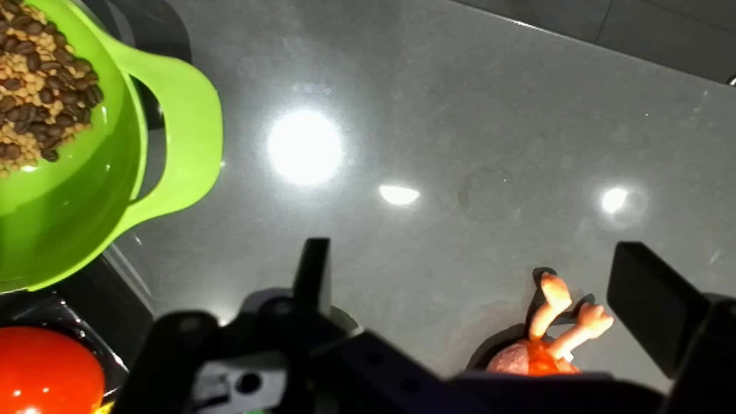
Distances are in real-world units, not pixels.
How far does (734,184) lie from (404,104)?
1.244 feet

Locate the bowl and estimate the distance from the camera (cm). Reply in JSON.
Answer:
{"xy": [113, 177], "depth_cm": 32.6}

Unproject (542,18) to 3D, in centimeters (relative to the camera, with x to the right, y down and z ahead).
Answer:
(43.1, -46.6, 128.7)

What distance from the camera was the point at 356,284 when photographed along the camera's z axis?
45.0cm

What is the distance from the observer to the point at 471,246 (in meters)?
0.468

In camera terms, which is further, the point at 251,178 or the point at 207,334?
the point at 251,178

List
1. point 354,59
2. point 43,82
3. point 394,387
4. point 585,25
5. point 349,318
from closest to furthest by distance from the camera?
point 394,387 → point 43,82 → point 354,59 → point 349,318 → point 585,25

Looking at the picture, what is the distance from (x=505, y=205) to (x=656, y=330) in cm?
33.2

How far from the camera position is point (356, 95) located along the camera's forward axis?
0.384 m

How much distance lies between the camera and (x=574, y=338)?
53.0 cm

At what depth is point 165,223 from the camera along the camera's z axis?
385 millimetres

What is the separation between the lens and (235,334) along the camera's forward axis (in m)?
0.113

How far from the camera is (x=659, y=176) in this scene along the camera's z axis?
0.499m

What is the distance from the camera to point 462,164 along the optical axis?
432 mm

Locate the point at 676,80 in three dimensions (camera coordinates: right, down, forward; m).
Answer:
(0.276, -0.113, 0.463)

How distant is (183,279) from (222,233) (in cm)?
4.9

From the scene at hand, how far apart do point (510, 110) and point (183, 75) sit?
0.262 meters

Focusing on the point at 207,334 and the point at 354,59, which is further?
the point at 354,59
